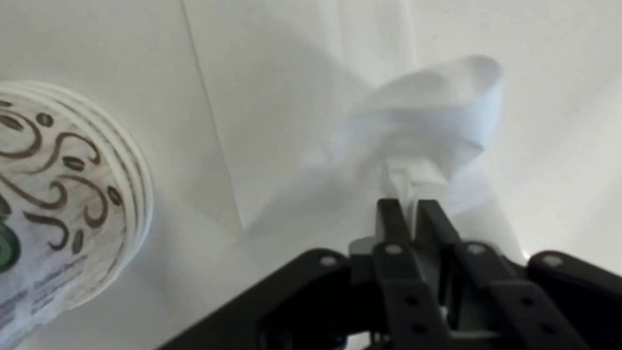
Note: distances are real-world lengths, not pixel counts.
Prompt: Pixel <520, 239> and pixel <242, 6>: distance?
Response: Estimated: 14.6 centimeters.

Prompt: How far is pixel <524, 239> from me, looking through this camera?
Response: About 19.3 centimeters.

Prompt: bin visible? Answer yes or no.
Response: no

